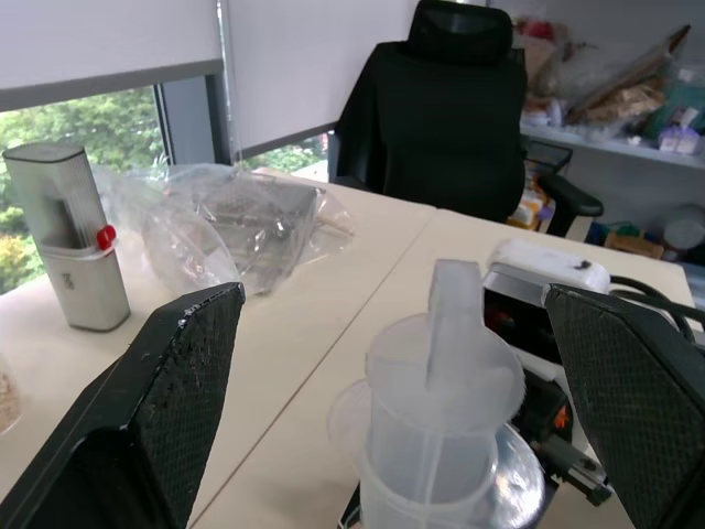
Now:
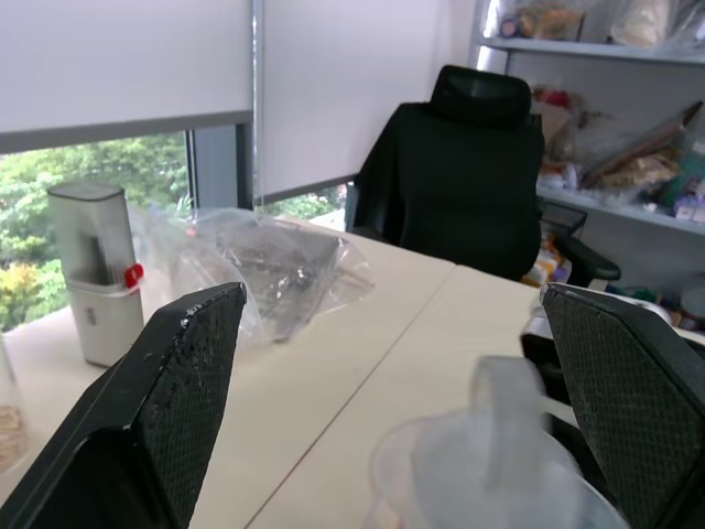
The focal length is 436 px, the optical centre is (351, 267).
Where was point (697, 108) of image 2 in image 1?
[684, 33]
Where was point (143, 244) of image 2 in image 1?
[112, 204]
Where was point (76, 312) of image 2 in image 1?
[52, 278]
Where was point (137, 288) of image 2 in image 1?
[111, 249]
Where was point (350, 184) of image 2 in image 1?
[331, 133]
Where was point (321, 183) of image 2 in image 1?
[300, 133]
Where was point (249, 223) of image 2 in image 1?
[224, 177]
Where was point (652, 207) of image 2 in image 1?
[636, 140]
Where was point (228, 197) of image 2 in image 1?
[205, 153]
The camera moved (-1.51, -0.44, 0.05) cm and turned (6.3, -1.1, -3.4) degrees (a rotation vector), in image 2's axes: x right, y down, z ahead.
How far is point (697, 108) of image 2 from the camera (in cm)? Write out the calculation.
Same point in image 1: (684, 33)
Lens distortion: too large to triangulate
Depth ≈ 132.0 cm
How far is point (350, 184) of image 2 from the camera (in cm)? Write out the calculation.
Same point in image 1: (331, 133)
Lens distortion: small
Corrected for the turn = (331, 133) rotated by (-6.3, 1.1, 3.4) degrees = (346, 183)
Disparity in x = 346 - 350 = -4 px, too small to triangulate
Depth ≈ 138.4 cm
